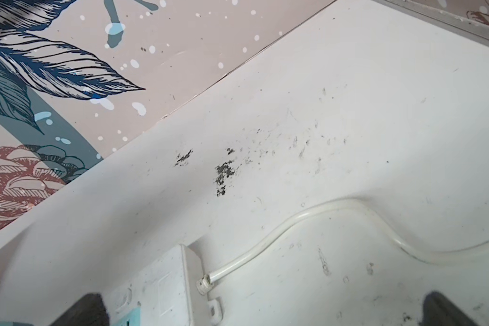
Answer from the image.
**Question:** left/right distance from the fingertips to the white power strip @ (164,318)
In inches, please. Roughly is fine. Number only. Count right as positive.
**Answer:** -3

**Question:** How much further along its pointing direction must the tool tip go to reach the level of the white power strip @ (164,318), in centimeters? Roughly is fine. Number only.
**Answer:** 9

